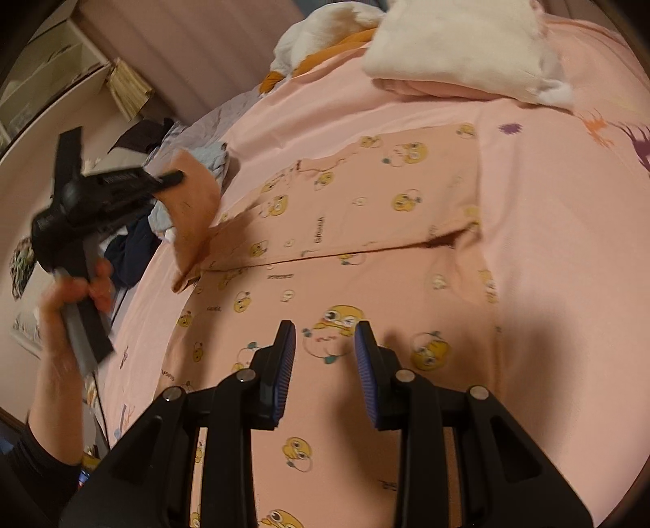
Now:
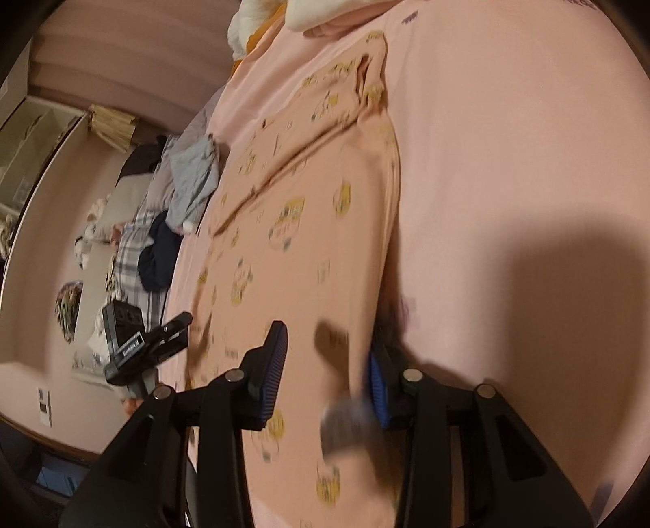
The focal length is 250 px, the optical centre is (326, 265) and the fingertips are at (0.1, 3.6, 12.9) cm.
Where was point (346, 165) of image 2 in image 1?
[432, 299]
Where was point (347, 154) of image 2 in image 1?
[434, 285]
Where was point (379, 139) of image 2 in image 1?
[480, 287]
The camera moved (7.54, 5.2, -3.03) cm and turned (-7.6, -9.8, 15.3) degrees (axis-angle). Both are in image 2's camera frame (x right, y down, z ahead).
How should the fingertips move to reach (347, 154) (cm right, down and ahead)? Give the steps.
In image 1: (434, 285)
Lens distortion: small
Corrected for the turn = (434, 285) rotated by (7.6, 9.8, -15.3) degrees = (487, 214)
Shift in x = 487 - 347 = 140 px
Pixels from centre = 487 - 326 = 161 px
Depth = (focal length · move right - pixels from centre · move ahead) / shift = (250 · 7.54 - 161 · (-3.03)) / 140 = (1885 - (-487.83)) / 140 = 2372.83 / 140 = 16.9 cm
Right of the camera ≈ 1.6 cm
Down from the camera ≈ -8.1 cm
Offset = (right, down, depth) - fingertips = (1.6, -8.1, 16.9) - (0.1, 3.6, 12.9) = (1.5, -11.7, 4.0) cm
Between the fingers? no
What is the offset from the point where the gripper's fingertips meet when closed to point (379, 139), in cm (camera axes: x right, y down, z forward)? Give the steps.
In image 1: (480, 287)
Lens distortion: too large to triangulate
Depth ≈ 13.7 cm
Right of the camera ≈ 3.3 cm
Down from the camera ≈ -7.8 cm
Offset = (right, down, depth) - fingertips = (3.3, -7.8, 13.7) - (0.1, 3.6, 12.9) = (3.2, -11.4, 0.8) cm
Between the fingers? no
